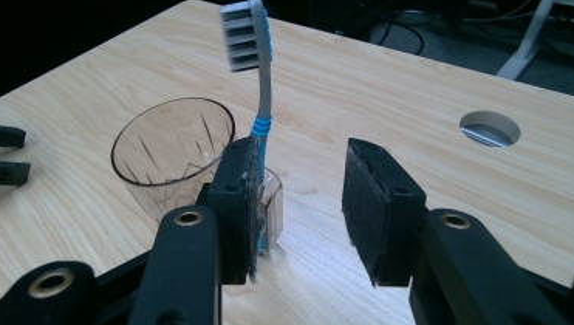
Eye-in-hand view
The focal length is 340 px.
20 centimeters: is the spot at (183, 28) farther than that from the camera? Yes.
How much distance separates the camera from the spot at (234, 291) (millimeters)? 238 millimeters.
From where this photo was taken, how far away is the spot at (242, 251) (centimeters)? 7.8 centimeters.
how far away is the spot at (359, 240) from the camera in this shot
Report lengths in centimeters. 9.2 centimeters.
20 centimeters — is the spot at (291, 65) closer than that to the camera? No.
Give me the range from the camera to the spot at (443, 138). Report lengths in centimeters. 31.6 centimeters.
